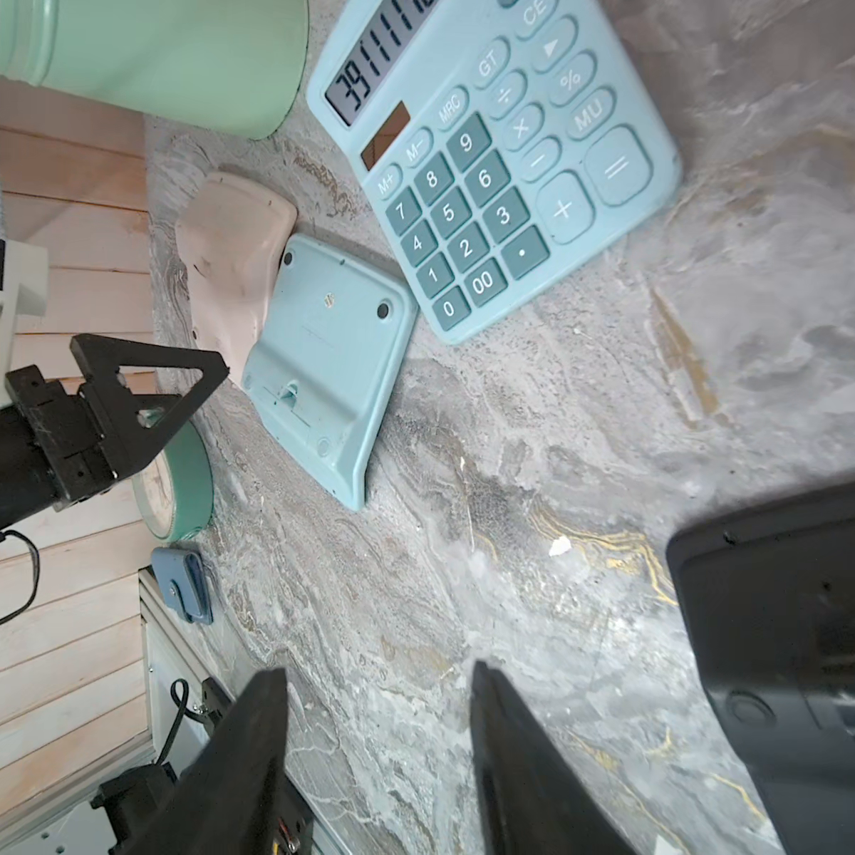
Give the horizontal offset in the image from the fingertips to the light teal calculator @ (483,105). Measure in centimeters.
Measured sideways from the fingers, the position of the light teal calculator is 4.0 cm right.
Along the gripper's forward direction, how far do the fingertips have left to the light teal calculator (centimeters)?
Measured along the approach axis, the fingertips are short of the light teal calculator by 17.2 cm.
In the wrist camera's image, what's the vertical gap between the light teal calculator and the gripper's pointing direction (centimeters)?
Relative to where the jaws point in the wrist view, the light teal calculator is 10.9 cm up.
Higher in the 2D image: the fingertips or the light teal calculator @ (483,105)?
In the 2D image, the light teal calculator @ (483,105) appears higher than the fingertips.
